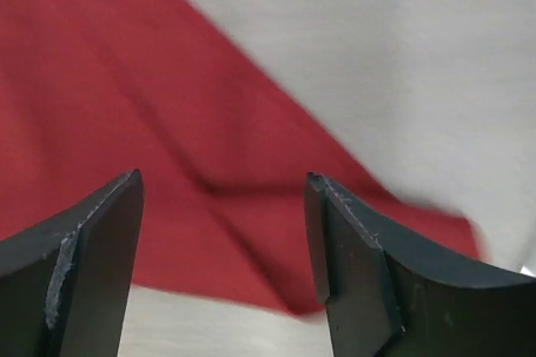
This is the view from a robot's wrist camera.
camera to the dark red cloth napkin at <33, 66> distance pls
I need it in mm. Reply in plain English. -> The scene depth at the dark red cloth napkin at <33, 66> is 323 millimetres.
With respect to the gripper, is the dark red cloth napkin at <33, 66> located on the left or on the right? Reply in plain English. -> The side of the gripper that the dark red cloth napkin at <33, 66> is on is the left.
